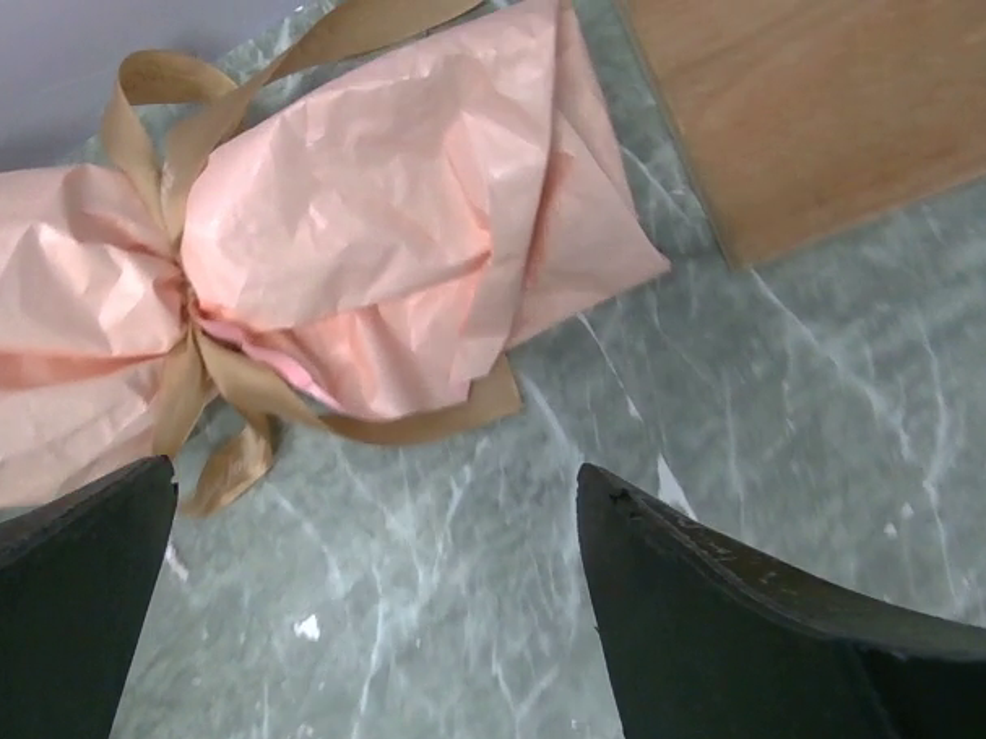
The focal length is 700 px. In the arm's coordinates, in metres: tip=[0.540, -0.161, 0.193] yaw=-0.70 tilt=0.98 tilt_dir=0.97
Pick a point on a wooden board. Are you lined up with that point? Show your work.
Wooden board: pixel (850, 104)
Where the gripper would land if lowered straight down: (445, 466)
Error right in the image ≈ 0.171 m
Error up in the image ≈ 0.152 m
Image right, in the arm's axes = (cos(yaw), sin(yaw)) = (cos(-0.70), sin(-0.70)) = (0.765, -0.644)
Image up, in the arm's axes = (-sin(yaw), cos(yaw)) = (0.644, 0.765)
Move = error right × image right + error up × image up = 0.171 × (0.765, -0.644) + 0.152 × (0.644, 0.765) = (0.229, 0.006) m
Target = tip + move = (0.540, -0.161) + (0.229, 0.006) = (0.769, -0.155) m
Distance to move = √(0.229² + 0.006²) = 0.229 m
Lined up (within 0.02 m)? 0.229 ≥ 0.02, so no
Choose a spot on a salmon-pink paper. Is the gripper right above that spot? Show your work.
Salmon-pink paper: pixel (415, 218)
Where the gripper would land if lowered straight down: (445, 466)
Error right in the image ≈ -0.006 m
Error up in the image ≈ 0.096 m
Image right, in the arm's axes = (cos(yaw), sin(yaw)) = (cos(-0.70), sin(-0.70)) = (0.765, -0.644)
Image up, in the arm's axes = (-sin(yaw), cos(yaw)) = (0.644, 0.765)
Move = error right × image right + error up × image up = -0.006 × (0.765, -0.644) + 0.096 × (0.644, 0.765) = (0.057, 0.077) m
Target = tip + move = (0.540, -0.161) + (0.057, 0.077) = (0.597, -0.084) m
Distance to move = √(0.057² + 0.077²) = 0.096 m
Lined up (within 0.02 m)? 0.096 ≥ 0.02, so no
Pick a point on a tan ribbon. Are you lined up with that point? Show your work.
Tan ribbon: pixel (166, 77)
Where the gripper would land if lowered straight down: (445, 466)
Error right in the image ≈ -0.122 m
Error up in the image ≈ 0.172 m
Image right, in the arm's axes = (cos(yaw), sin(yaw)) = (cos(-0.70), sin(-0.70)) = (0.765, -0.644)
Image up, in the arm's axes = (-sin(yaw), cos(yaw)) = (0.644, 0.765)
Move = error right × image right + error up × image up = -0.122 × (0.765, -0.644) + 0.172 × (0.644, 0.765) = (0.017, 0.210) m
Target = tip + move = (0.540, -0.161) + (0.017, 0.210) = (0.557, 0.049) m
Distance to move = √(0.017² + 0.210²) = 0.211 m
Lined up (within 0.02 m)? 0.211 ≥ 0.02, so no
